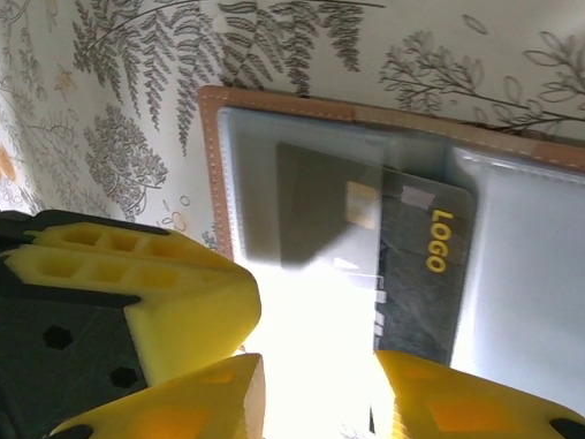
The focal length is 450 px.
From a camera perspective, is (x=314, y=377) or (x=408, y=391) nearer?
(x=408, y=391)

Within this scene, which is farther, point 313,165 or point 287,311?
point 287,311

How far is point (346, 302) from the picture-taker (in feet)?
0.43

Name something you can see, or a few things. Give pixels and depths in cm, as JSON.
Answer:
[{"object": "dark card", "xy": [419, 273], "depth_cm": 10.6}]

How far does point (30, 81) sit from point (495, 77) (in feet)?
0.83

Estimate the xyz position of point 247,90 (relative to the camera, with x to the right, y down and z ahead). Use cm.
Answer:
(-1.4, -3.9, 13.7)

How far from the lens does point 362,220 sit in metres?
0.11

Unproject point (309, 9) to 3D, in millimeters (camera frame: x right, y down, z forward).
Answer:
(4, -53, 111)

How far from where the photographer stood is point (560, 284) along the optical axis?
8.7 centimetres

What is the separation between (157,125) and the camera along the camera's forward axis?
17.9cm

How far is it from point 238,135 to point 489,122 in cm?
7.2

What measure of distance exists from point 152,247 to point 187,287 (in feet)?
0.09

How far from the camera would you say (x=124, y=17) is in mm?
167

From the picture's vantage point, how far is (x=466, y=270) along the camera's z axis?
0.10 m

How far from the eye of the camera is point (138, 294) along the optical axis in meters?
0.11

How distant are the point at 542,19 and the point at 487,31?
0.01 meters

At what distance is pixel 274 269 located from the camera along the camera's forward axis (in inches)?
5.88

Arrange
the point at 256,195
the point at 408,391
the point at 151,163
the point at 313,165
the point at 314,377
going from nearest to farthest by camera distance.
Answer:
the point at 408,391
the point at 313,165
the point at 256,195
the point at 314,377
the point at 151,163
